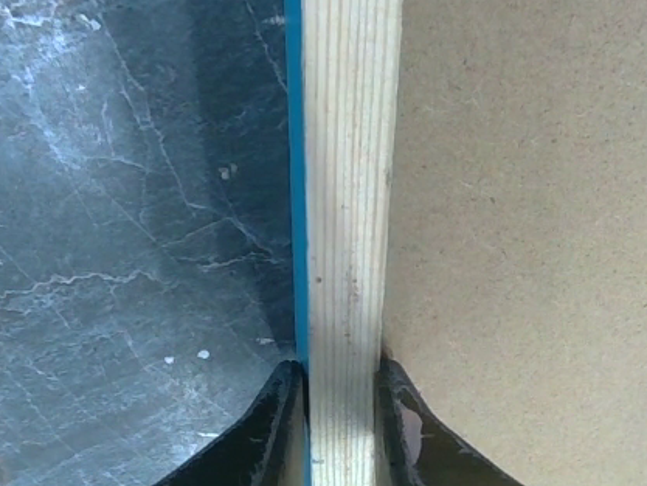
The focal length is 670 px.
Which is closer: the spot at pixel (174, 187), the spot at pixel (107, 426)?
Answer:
spot at pixel (174, 187)
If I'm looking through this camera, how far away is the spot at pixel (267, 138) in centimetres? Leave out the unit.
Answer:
12.4
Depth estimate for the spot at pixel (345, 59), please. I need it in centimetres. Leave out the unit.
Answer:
10.9
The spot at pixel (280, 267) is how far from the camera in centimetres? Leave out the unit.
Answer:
14.0
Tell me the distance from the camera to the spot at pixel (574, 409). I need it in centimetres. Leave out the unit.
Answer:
16.9
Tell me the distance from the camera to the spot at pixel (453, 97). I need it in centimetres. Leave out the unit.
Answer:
12.0
